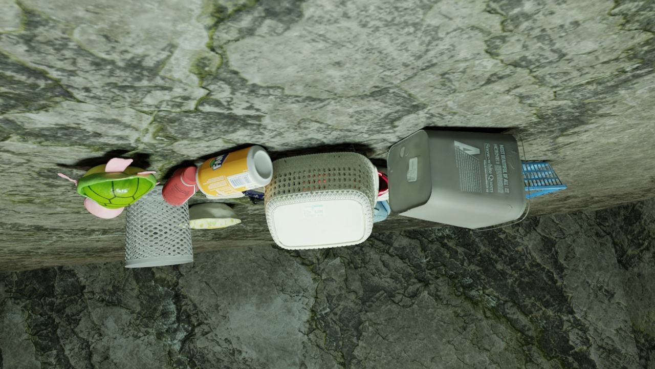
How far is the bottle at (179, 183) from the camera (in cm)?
100.8
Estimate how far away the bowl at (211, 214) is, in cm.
146.0
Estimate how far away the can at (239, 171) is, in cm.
91.9
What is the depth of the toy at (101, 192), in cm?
91.7
